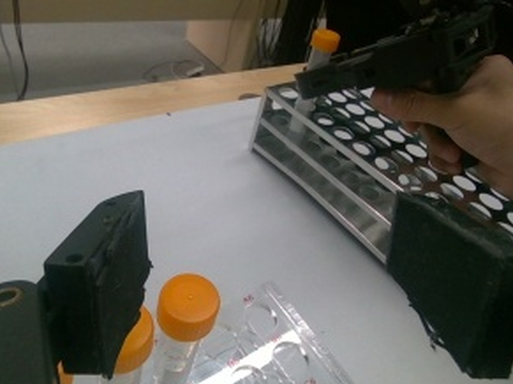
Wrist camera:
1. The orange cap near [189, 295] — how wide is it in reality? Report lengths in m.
Probably around 0.020 m.
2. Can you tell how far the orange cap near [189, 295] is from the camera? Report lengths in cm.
13.1 cm or so.
